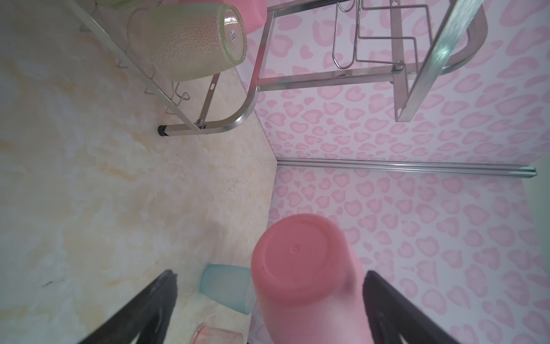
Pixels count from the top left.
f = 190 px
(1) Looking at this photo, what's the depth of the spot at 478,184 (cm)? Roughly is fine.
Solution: That's 74 centimetres.
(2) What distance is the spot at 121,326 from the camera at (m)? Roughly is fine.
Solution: About 0.06 metres from the camera.
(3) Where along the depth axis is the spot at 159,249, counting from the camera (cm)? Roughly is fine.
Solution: About 31 centimetres.
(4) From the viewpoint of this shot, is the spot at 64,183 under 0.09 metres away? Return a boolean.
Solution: False
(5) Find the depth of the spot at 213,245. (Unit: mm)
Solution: Around 460 millimetres.
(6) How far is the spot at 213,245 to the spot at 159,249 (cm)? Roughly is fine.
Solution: Looks like 16 centimetres.
